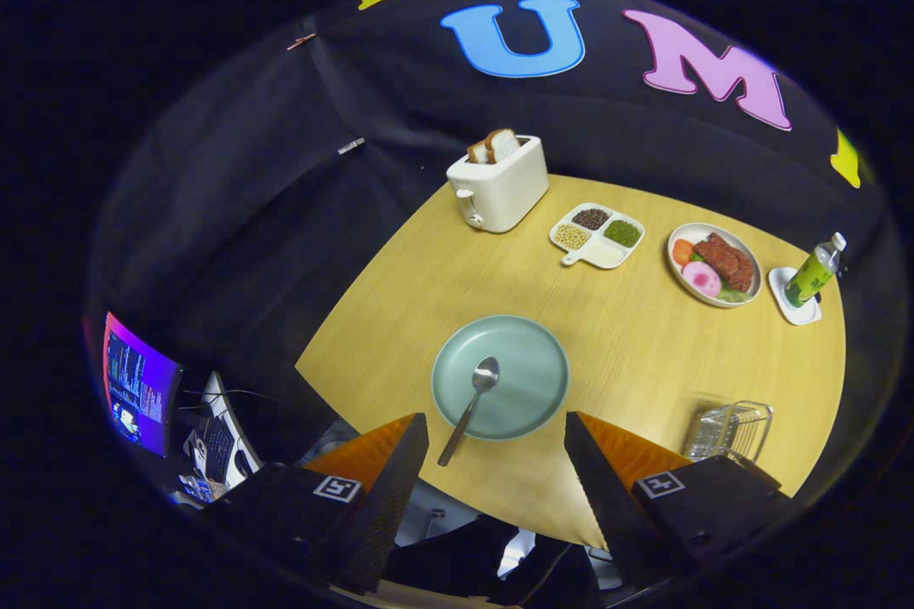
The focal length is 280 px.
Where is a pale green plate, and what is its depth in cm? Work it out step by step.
Location: (534, 360)
Endpoints: (430, 378), (569, 378)
Apparent size = 569 - 430 = 139 px
Real size: about 20.7 cm
Distance = focal length * real size / apparent size = 280 * 20.7 / 139 = 41.7 cm
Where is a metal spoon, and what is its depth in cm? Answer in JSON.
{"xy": [472, 404], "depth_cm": 38.2}
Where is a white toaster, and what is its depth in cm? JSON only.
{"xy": [500, 186], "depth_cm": 47.6}
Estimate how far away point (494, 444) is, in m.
0.359
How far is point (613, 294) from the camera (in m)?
0.451
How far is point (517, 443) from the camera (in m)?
0.353
